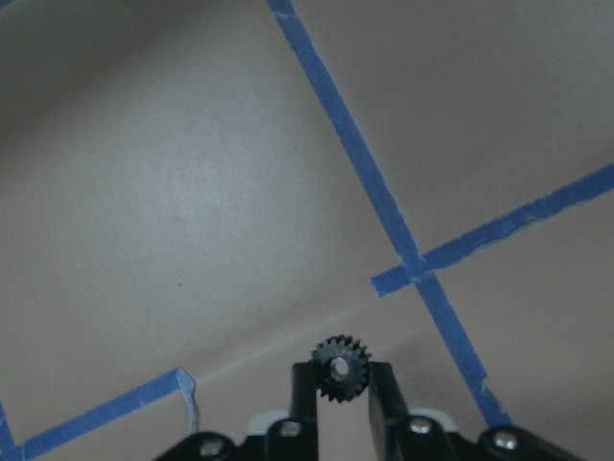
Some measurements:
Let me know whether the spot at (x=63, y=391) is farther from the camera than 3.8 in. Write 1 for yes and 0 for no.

1

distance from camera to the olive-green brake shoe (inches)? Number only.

Not in frame

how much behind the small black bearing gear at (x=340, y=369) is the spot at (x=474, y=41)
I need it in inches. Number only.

1.7

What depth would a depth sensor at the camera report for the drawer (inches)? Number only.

Can't see any drawer

